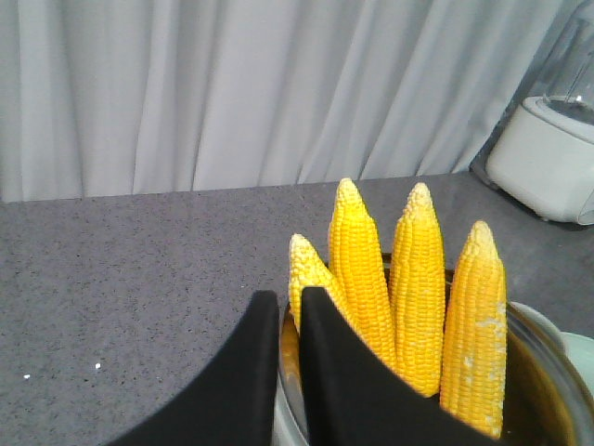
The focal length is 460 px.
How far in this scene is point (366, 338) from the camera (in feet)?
1.190

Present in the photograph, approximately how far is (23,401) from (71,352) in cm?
5.8

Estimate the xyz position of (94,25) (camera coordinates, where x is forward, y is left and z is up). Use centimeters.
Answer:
(51.7, 21.4, 19.8)

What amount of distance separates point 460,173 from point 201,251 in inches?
23.22

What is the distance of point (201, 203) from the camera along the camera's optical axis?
2.196 feet

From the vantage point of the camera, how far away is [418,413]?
0.217 feet

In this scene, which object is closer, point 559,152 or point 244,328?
point 244,328

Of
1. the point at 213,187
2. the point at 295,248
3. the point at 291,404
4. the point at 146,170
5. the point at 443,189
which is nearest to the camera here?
the point at 291,404

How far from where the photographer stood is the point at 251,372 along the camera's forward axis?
0.080 meters

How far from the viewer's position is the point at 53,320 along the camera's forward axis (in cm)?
45.9

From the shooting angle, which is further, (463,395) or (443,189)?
(443,189)

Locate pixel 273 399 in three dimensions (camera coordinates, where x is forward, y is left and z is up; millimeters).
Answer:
(101, 3, -43)

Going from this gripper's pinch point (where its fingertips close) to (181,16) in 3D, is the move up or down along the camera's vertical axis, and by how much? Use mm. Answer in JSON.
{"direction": "up", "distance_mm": 248}

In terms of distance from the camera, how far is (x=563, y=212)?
80.3 cm

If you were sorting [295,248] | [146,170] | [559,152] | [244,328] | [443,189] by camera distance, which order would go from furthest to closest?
[443,189]
[559,152]
[146,170]
[295,248]
[244,328]

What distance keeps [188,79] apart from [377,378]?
573 millimetres

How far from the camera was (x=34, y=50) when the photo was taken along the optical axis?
0.486 m

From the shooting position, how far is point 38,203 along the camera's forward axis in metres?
0.590

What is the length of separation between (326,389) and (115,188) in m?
0.617

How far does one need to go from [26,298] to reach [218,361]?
0.469 meters

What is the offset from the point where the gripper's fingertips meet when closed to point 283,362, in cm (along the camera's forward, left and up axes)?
(19.6, 0.3, -7.9)

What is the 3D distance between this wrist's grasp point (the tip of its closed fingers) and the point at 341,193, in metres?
0.260

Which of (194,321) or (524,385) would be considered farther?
(194,321)

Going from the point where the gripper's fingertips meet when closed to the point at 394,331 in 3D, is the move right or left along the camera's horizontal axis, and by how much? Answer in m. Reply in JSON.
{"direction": "right", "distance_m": 0.091}

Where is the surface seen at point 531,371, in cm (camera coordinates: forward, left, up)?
(37.9, -19.9, -13.6)

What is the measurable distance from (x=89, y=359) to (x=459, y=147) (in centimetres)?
73.5

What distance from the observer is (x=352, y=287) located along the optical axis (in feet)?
1.195
